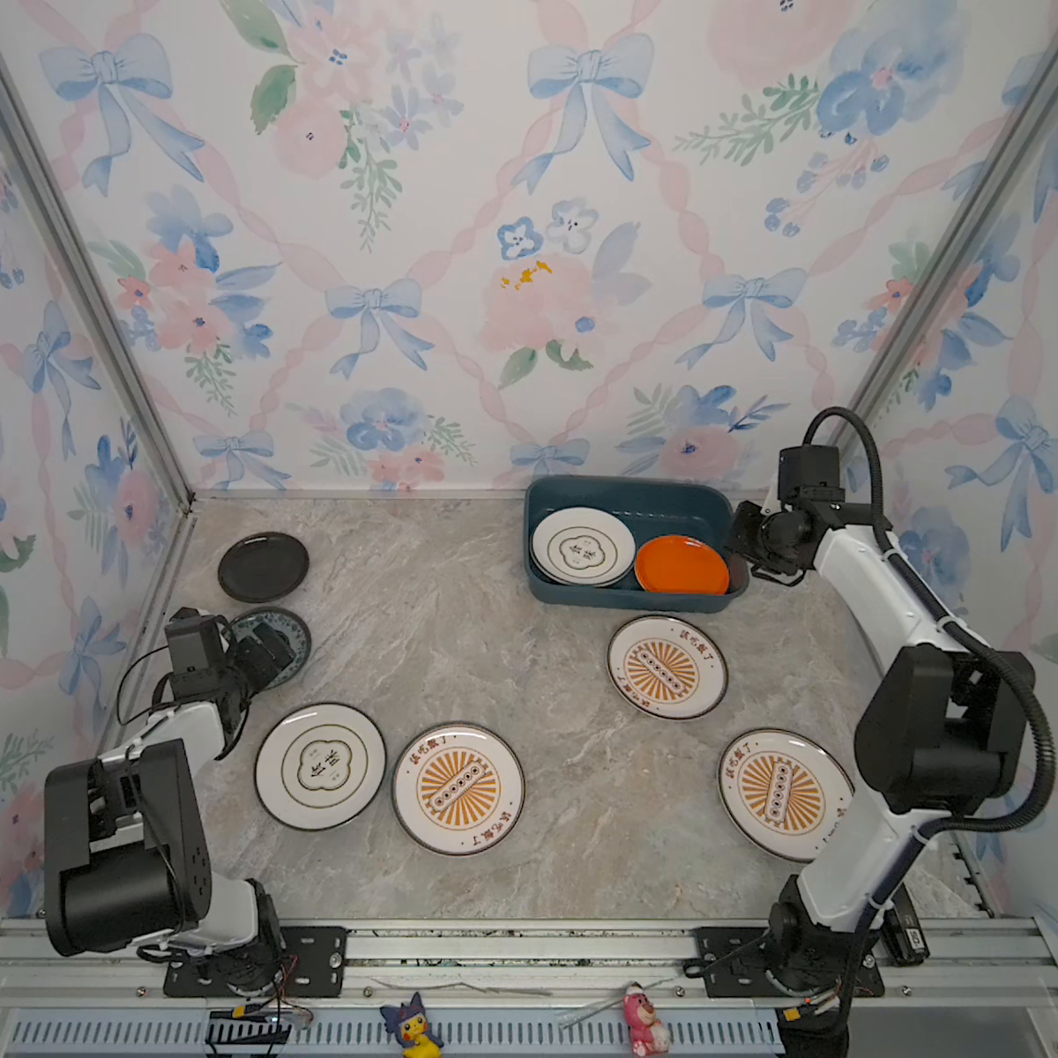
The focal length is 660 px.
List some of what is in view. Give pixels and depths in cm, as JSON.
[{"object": "black round plate", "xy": [266, 565], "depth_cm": 111.4}, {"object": "teal plastic bin", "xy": [648, 505], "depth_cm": 116.1}]
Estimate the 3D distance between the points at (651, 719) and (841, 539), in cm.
39.9
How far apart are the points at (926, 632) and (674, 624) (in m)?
0.508
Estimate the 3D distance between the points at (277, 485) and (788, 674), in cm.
94.1
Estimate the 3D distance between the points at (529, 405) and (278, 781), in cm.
71.2
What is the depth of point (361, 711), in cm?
94.5
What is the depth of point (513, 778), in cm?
88.7
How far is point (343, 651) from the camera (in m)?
1.021
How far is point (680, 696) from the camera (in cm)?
97.0
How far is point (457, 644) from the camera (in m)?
1.027
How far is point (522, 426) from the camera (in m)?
1.162
